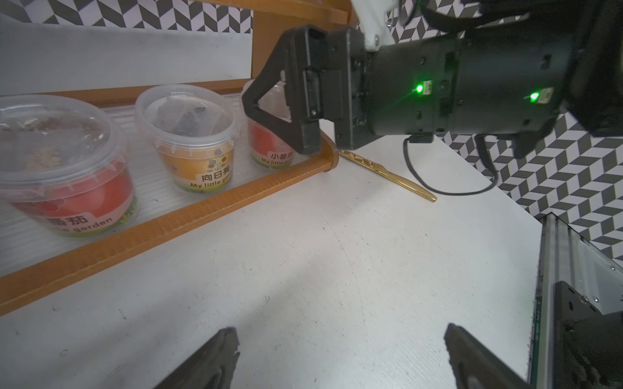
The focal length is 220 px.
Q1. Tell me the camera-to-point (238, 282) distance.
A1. about 19.3 cm

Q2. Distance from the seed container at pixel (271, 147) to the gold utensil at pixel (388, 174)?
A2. about 19.5 cm

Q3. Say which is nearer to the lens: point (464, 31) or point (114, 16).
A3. point (464, 31)

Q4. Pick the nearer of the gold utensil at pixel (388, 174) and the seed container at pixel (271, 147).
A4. the seed container

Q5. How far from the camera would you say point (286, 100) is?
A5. about 14.6 cm

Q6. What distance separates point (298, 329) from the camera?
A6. about 18.9 cm

